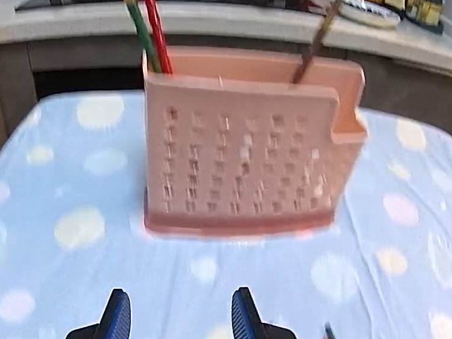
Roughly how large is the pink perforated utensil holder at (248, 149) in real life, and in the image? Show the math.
Actual span ~ 16.0 cm
Edge pixels: (255, 236), (256, 52)
Span in the image = sqrt((256 - 255)**2 + (236 - 52)**2) = 184 px
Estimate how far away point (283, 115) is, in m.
0.245
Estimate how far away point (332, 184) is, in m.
0.305
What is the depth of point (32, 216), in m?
0.330
